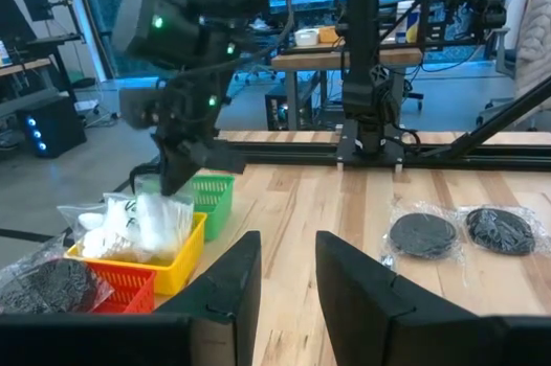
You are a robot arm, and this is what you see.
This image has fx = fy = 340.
<question>Distance between end-effector fingertips and the black disc at pixel 501,231 in cm?</question>
<answer>44.2 cm.</answer>
